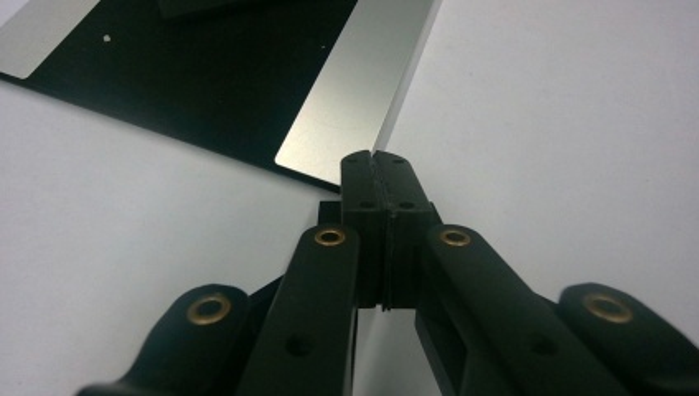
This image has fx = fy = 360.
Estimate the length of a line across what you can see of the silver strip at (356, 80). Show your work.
Actual size ≈ 3.4 cm
Edges: (326, 65), (400, 104)
Size in pixels = √((400 − 326)² + (104 − 65)²) = 84 px
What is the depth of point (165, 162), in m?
0.124
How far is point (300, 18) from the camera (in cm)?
15.2
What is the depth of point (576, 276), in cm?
10.8
